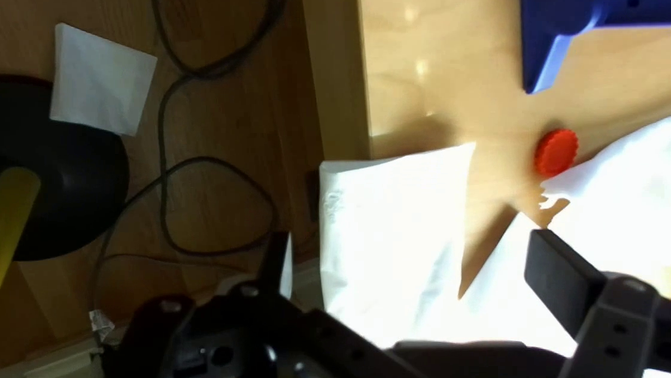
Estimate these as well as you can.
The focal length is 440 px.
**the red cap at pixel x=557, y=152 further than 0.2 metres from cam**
Yes.

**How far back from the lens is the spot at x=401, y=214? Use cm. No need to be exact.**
24 centimetres, roughly.

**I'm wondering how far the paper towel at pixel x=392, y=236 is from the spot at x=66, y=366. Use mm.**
Just about 983 millimetres.

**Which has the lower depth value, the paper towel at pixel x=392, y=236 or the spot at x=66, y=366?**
That would be the paper towel at pixel x=392, y=236.

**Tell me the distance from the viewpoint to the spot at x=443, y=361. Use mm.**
Its depth is about 91 millimetres.

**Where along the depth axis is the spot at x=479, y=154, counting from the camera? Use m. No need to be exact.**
About 0.26 metres.

